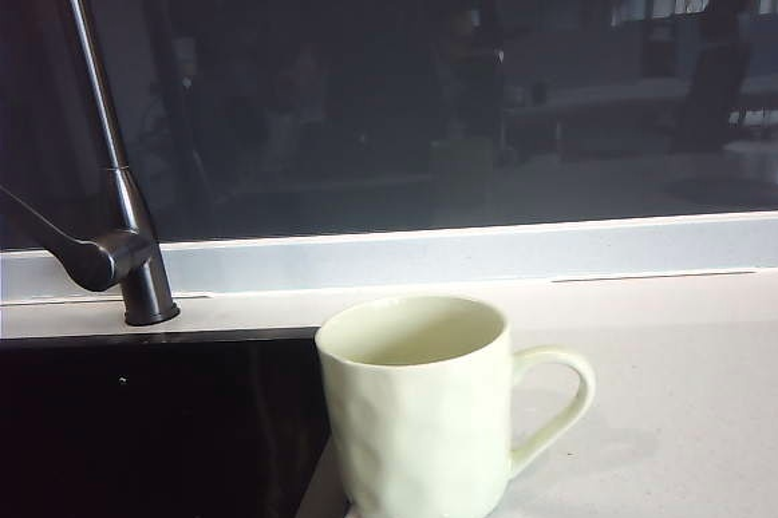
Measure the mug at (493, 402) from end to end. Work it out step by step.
Real span ≈ 12.8 cm
Endpoints: (332, 431), (594, 385)
Apparent span = √((594 − 332)² + (431 − 385)²) = 266 px
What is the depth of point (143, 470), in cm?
44.2
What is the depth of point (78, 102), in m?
0.60
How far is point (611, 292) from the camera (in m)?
0.57
